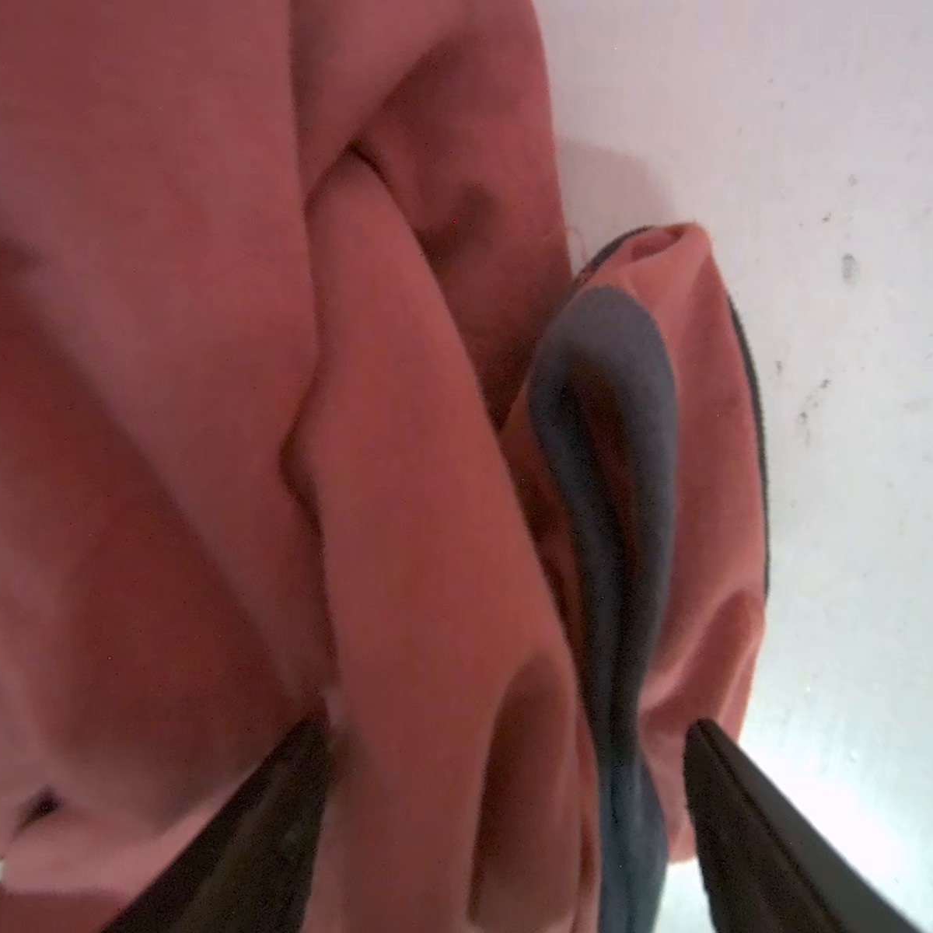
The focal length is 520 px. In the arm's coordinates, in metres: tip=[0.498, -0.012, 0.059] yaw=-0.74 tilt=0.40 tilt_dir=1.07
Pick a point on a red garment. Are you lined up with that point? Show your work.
Red garment: pixel (330, 568)
Going straight down, the gripper lands at: (515, 646)
Gap right in the image: about -0.020 m
Gap up in the image: about 0.038 m
Image right, in the arm's axes = (cos(yaw), sin(yaw)) = (cos(-0.74), sin(-0.74)) = (0.738, -0.674)
Image up, in the arm's axes = (-sin(yaw), cos(yaw)) = (0.674, 0.738)
Move = gap right * image right + gap up * image up = -0.020 * (0.738, -0.674) + 0.038 * (0.674, 0.738) = (0.011, 0.042) m
Target = tip + move = (0.498, -0.012) + (0.011, 0.042) = (0.509, 0.030) m
Distance to move = sqrt(0.011^2 + 0.042^2) = 0.043 m
Lined up (within 0.02 m)? 0.043 >= 0.02, so no
